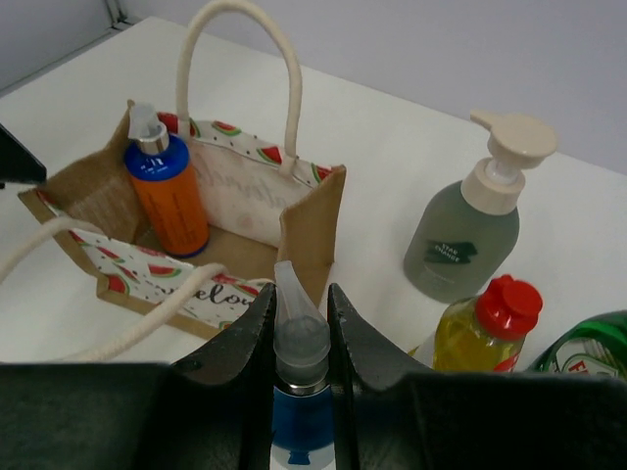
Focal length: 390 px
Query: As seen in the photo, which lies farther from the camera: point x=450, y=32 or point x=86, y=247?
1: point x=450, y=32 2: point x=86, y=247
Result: 1
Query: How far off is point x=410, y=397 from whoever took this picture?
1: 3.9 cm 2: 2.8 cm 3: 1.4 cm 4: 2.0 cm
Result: 1
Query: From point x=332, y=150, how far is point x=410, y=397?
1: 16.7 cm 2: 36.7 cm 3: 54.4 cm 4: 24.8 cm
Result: 3
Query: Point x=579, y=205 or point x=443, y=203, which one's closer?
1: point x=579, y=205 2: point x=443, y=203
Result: 2
